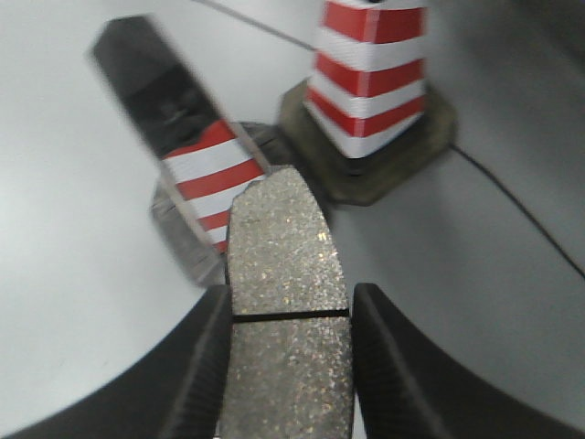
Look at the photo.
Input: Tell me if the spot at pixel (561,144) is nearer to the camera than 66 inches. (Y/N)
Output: Y
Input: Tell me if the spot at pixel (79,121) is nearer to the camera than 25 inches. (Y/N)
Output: N
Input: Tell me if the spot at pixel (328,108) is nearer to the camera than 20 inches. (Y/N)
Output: N
